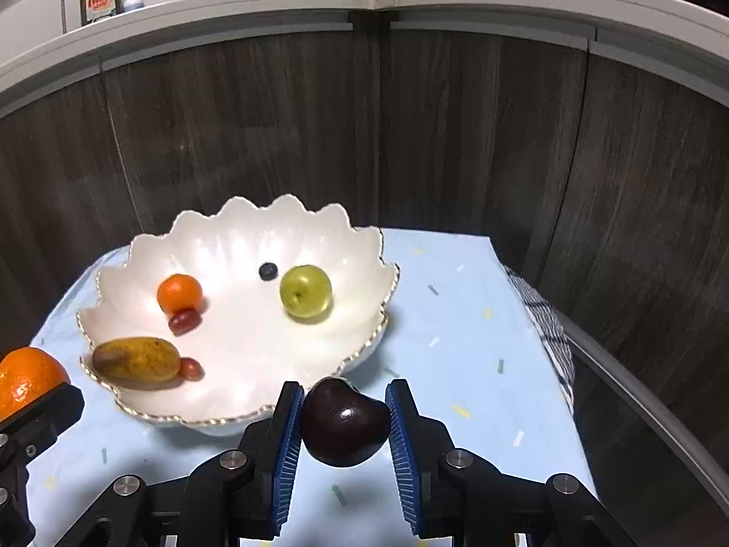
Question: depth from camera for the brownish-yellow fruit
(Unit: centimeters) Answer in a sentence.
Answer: The brownish-yellow fruit has a depth from the camera of 23.4 cm.

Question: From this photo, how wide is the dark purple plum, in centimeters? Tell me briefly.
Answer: In reality, the dark purple plum is 2.8 cm wide.

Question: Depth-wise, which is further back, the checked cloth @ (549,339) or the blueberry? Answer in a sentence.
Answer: Between the checked cloth @ (549,339) and the blueberry, the object deeper in the scene is the blueberry.

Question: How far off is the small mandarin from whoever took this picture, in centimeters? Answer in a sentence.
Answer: As far as I can tell, the small mandarin is 31.6 cm from the camera.

